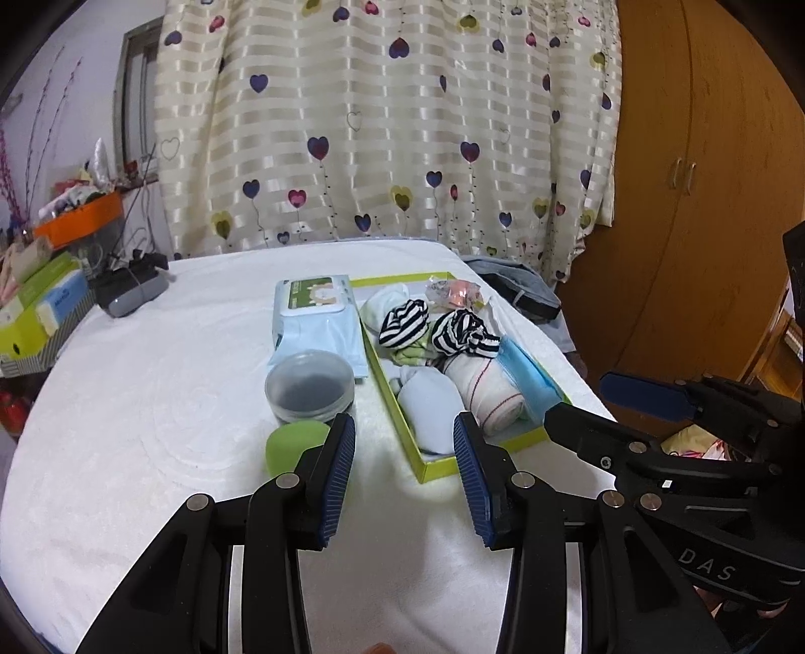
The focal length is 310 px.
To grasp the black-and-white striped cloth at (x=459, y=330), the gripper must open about 2.2 in.
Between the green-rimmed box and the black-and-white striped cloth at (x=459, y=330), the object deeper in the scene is the black-and-white striped cloth.
